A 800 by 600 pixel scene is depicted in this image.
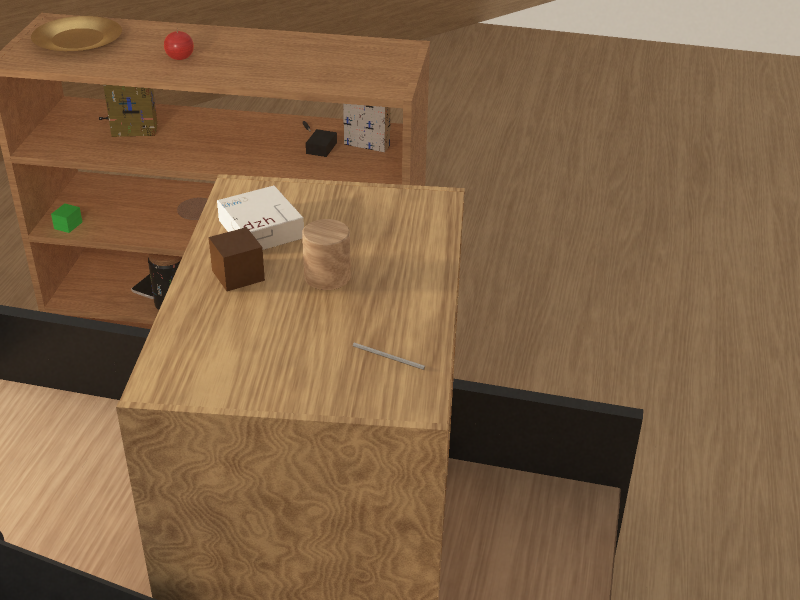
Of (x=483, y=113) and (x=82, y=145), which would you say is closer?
(x=82, y=145)

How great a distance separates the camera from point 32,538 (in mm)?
1403

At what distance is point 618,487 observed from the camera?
4.890ft

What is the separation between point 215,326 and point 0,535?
1.404ft

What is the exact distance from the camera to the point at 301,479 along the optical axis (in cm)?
98.8

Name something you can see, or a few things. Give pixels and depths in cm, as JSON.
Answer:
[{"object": "box", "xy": [262, 216], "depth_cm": 115.8}, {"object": "cylinder", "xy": [326, 254], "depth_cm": 107.1}]

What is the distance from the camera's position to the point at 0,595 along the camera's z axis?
3.867 ft

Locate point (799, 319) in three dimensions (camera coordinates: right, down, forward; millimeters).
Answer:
(1236, 60, 3339)

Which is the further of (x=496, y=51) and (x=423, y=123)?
(x=496, y=51)

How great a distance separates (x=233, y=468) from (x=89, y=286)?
1.821 m

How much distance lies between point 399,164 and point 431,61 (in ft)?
8.466

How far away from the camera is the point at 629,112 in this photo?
445.1cm

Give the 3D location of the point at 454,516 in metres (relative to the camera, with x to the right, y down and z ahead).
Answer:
(0.073, 0.290, 1.444)

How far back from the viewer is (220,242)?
109.1 centimetres

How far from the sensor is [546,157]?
413.6cm

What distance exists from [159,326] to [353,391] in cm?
21.2

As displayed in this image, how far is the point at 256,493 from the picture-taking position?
100.4 centimetres
